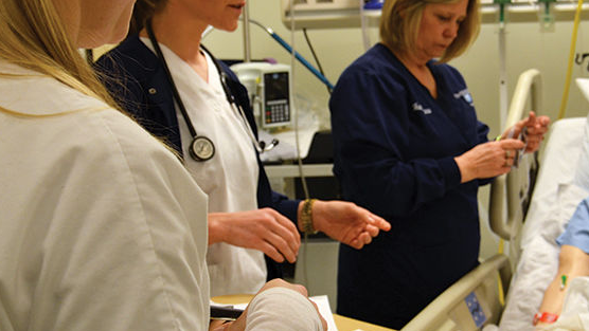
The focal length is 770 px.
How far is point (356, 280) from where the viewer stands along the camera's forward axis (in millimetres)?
2269

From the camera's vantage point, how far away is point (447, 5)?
2245 millimetres

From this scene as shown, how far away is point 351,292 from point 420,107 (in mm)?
586

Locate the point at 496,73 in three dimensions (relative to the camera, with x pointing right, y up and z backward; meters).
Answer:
(1.00, 0.46, -3.75)

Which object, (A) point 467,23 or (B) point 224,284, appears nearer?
(B) point 224,284

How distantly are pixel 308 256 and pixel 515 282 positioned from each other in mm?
1079

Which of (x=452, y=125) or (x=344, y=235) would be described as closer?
(x=344, y=235)

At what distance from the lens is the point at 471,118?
95.7 inches

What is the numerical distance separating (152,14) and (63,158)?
1.17 m

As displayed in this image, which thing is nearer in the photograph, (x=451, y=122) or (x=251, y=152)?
(x=251, y=152)

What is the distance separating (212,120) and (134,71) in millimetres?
188

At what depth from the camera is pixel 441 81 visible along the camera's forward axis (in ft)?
7.79

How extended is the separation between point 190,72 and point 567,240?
148 cm

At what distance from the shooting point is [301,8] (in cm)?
339

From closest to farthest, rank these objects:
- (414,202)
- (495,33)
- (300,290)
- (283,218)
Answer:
(300,290)
(283,218)
(414,202)
(495,33)

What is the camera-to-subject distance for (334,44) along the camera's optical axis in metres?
3.99

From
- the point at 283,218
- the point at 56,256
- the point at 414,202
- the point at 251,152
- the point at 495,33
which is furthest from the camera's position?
the point at 495,33

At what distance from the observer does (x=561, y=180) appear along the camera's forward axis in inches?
113

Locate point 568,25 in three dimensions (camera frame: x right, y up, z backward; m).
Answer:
(1.30, 0.67, -3.54)

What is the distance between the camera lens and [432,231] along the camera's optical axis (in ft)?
7.31

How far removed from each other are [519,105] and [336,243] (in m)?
1.05

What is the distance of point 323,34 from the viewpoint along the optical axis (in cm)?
399

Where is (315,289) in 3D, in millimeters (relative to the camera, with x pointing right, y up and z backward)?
(93, -537, -3385)
